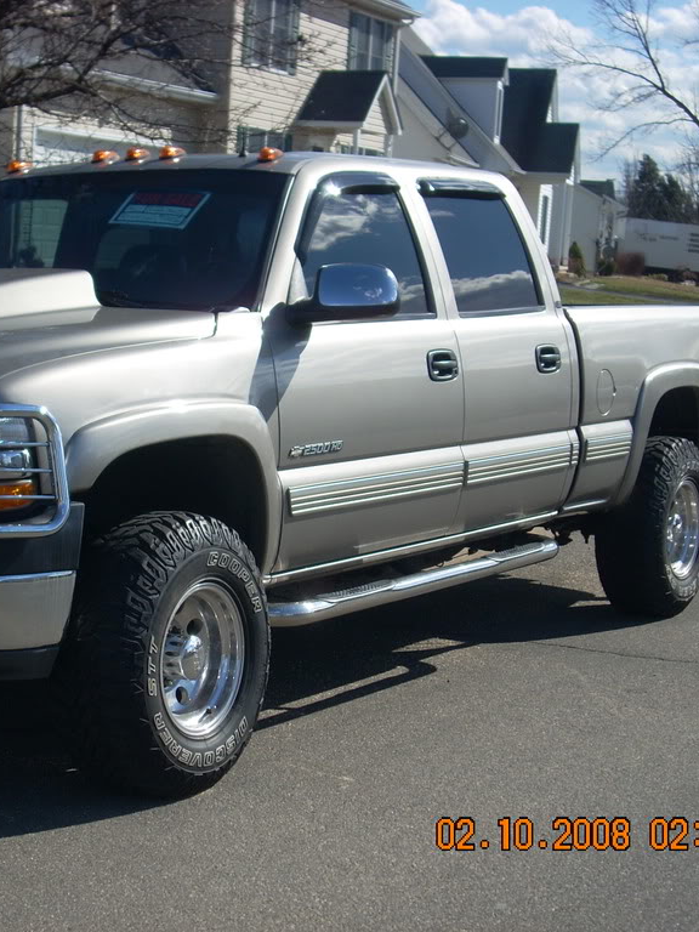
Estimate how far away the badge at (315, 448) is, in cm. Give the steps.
Endpoints: (287, 453), (342, 445)
Physical size: about 17.7 cm
Size in pixels = sqrt((342 - 287)^2 + (453 - 445)^2) = 56 px
Focal length: about 1940 px
Depth = focal length * physical size / size in pixels = 1940 * 17.7 / 56 = 613.2 cm
